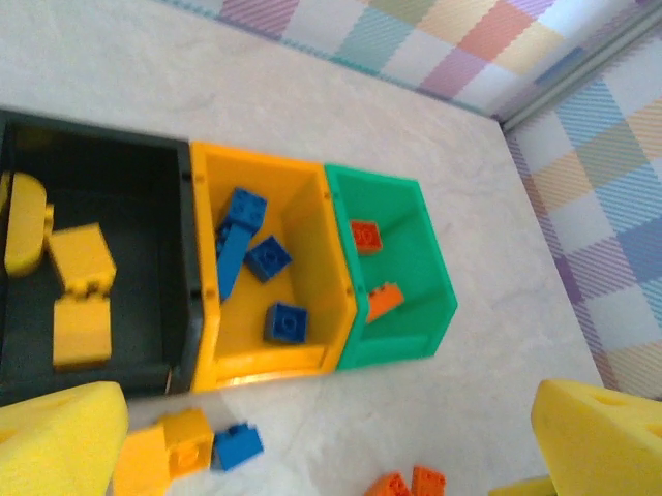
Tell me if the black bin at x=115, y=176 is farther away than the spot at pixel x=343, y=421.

nope

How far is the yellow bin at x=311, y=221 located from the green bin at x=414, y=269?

~12.9 centimetres

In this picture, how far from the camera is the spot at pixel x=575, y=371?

~58.5 centimetres

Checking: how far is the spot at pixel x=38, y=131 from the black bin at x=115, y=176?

~6.3 centimetres

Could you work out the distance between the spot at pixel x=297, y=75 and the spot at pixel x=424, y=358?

~38.3 centimetres

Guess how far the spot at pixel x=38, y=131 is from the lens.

~25.7 centimetres

